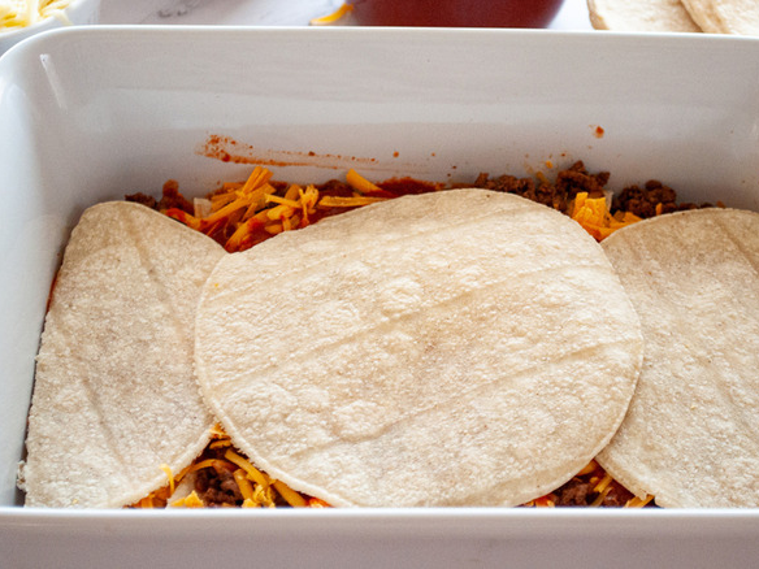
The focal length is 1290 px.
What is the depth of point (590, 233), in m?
0.478
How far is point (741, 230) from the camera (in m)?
0.472
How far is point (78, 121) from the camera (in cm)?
46.1
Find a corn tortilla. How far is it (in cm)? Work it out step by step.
Location: (421, 350)
Endpoints: (199, 361), (640, 342)
Apparent size = √((640 - 199)² + (361 - 342)²) = 441 px
True size ≈ 14.8 cm
Depth = focal length × true size / apparent size = 1290 × 14.8 / 441 = 43.3 cm
